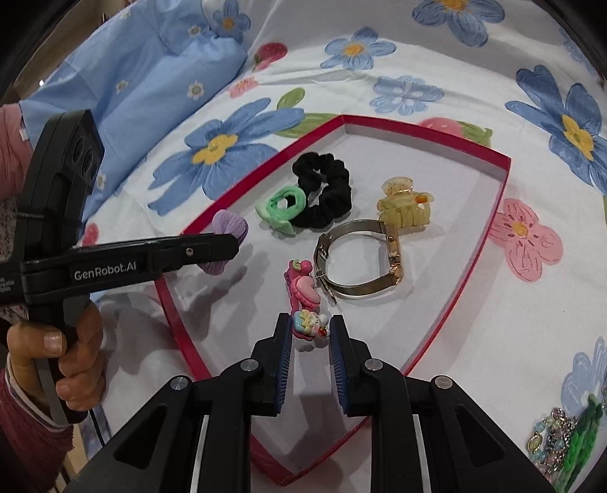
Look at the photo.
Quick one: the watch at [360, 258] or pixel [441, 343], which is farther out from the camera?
watch at [360, 258]
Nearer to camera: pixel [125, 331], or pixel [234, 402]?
pixel [234, 402]
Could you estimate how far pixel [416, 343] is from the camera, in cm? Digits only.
11.8
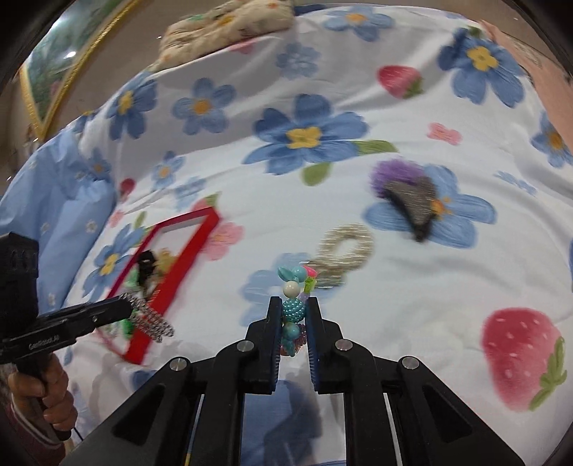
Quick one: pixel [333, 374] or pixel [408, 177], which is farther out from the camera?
pixel [408, 177]
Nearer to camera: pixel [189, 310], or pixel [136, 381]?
pixel [136, 381]
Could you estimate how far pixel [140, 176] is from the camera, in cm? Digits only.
62.3
